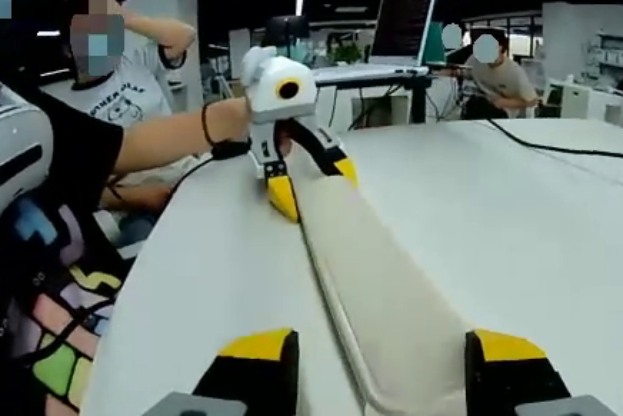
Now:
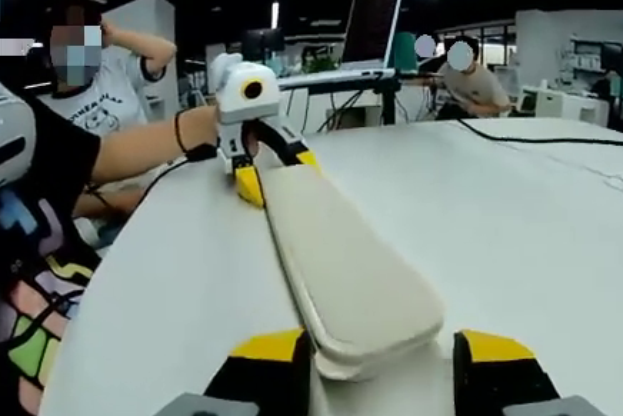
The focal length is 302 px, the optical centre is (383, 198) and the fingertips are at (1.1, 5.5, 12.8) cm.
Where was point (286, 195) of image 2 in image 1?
[323, 209]
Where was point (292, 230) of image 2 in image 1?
[327, 246]
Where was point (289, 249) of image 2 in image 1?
[324, 266]
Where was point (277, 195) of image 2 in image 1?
[314, 209]
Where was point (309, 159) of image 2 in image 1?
[348, 169]
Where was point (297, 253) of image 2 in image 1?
[332, 270]
